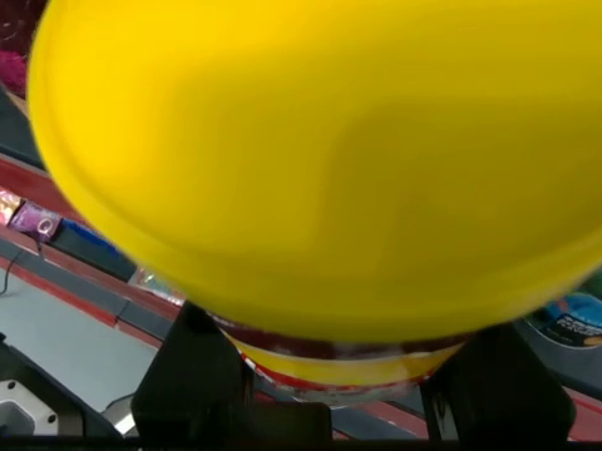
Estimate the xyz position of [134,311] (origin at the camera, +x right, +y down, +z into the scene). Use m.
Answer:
(-0.478, 0.248, 1.185)

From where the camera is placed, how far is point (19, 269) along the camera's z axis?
1262mm

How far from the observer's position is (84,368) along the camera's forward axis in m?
1.192

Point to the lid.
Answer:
(358, 163)

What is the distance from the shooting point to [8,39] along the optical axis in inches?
9.02

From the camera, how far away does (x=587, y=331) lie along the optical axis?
24.6cm

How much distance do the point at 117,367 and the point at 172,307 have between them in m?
0.567

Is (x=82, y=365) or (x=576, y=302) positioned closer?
(x=576, y=302)

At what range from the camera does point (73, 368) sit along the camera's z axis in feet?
3.926

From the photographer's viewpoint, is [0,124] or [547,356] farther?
[0,124]

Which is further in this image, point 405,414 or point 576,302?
point 405,414

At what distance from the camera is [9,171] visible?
0.399m

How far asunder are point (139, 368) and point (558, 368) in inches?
45.10

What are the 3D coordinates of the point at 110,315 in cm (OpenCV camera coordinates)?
(-54.6, 25.8, 118.2)

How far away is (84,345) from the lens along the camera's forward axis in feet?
3.999

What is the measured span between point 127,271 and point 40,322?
2.320ft

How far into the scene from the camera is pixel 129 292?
2.580 feet

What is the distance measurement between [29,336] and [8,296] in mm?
165
